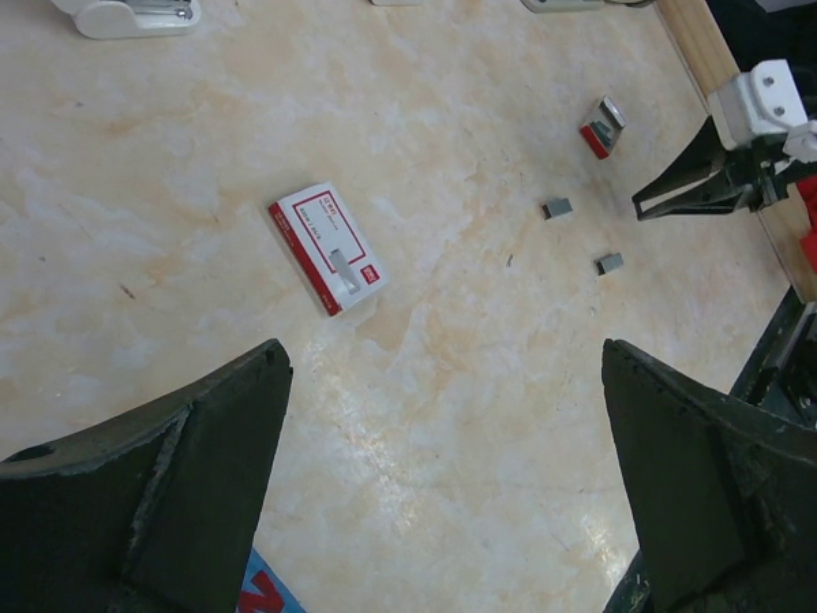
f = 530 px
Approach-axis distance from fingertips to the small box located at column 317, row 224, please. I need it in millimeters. around 132 millimeters
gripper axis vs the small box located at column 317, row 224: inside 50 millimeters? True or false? false
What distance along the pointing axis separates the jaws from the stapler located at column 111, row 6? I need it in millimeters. around 176 millimeters
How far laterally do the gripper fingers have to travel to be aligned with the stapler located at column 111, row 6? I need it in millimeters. left: 158 millimeters
